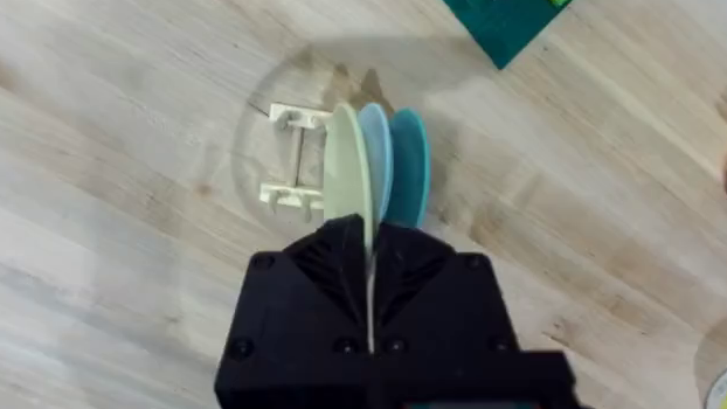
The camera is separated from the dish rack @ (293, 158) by 36.8cm.
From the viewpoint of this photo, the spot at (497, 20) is 35.6cm away.
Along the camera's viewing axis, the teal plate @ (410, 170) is 28.8cm out.
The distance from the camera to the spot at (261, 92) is 35.4cm.
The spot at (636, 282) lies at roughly 44.7cm from the camera.
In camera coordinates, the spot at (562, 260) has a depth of 43.0cm.
